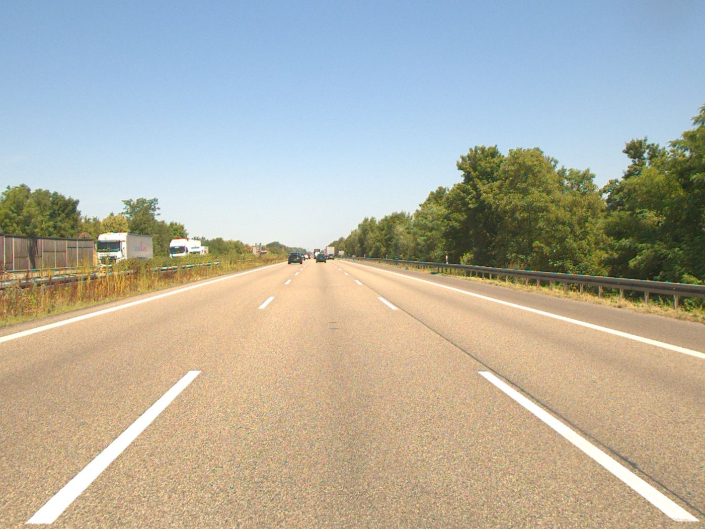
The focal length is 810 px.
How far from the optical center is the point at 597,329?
16956 mm

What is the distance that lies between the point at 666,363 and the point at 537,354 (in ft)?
6.17

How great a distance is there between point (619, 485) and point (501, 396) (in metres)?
3.41

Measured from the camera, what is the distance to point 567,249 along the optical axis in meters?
44.6

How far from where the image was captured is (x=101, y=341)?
14206 millimetres

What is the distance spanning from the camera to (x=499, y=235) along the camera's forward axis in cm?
5499

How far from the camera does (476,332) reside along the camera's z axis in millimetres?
15880

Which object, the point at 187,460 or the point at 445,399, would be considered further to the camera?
the point at 445,399

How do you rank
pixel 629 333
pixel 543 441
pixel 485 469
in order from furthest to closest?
1. pixel 629 333
2. pixel 543 441
3. pixel 485 469

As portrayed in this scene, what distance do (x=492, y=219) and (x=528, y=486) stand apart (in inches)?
2160

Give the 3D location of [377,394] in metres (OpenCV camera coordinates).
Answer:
(0.27, 1.35, 8.89)

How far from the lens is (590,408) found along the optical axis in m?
8.15

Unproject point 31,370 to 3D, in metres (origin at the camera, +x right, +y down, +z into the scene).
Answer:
(-4.22, 1.33, 10.64)

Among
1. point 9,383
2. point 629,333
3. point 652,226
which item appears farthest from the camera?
point 652,226

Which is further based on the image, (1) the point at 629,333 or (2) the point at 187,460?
(1) the point at 629,333

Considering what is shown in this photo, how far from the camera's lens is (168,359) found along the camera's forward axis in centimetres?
1167

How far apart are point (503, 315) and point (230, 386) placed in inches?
479

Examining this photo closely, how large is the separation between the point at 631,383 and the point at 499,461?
4.27 m

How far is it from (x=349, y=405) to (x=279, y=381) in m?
1.79

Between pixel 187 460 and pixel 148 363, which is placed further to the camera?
pixel 148 363

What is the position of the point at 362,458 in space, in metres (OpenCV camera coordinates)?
(0.07, 1.39, 6.15)

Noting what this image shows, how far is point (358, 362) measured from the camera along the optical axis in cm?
1146

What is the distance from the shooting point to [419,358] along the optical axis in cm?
1207
